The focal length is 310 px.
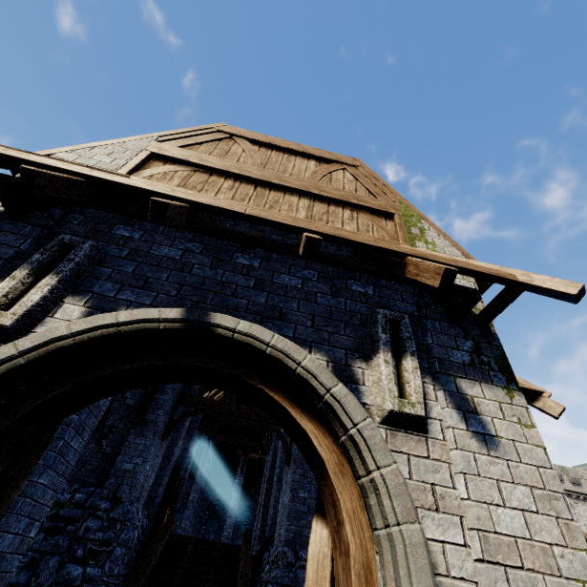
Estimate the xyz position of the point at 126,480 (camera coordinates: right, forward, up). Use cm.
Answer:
(-479, 870, -536)

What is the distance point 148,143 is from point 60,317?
3.74m

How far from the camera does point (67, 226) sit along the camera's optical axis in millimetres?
3578

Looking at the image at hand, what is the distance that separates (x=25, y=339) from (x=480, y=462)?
3785 mm

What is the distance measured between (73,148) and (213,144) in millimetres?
2320

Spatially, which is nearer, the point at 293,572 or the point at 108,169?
the point at 108,169

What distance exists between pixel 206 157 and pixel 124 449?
29.0ft

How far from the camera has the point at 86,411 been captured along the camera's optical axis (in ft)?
16.8

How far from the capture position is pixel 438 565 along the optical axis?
207 centimetres

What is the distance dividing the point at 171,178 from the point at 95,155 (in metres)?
1.13

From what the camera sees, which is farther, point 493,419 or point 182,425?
point 182,425

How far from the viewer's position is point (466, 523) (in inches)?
89.8

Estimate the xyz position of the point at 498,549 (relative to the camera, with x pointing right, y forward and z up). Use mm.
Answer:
(1471, 2170, -1830)

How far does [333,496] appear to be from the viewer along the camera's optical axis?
237 cm

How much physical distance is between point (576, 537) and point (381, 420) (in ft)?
5.35

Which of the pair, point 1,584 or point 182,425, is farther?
point 182,425

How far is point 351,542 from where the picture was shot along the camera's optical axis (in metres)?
2.11

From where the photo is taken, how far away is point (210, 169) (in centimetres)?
518

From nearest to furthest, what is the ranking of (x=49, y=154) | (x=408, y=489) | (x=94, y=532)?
(x=408, y=489) → (x=49, y=154) → (x=94, y=532)

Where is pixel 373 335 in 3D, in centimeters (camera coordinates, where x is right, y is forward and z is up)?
(87, 329, -45)

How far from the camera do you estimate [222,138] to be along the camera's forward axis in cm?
618

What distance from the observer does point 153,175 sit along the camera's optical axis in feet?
15.7

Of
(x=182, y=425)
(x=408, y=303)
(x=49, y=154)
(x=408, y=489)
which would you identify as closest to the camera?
(x=408, y=489)
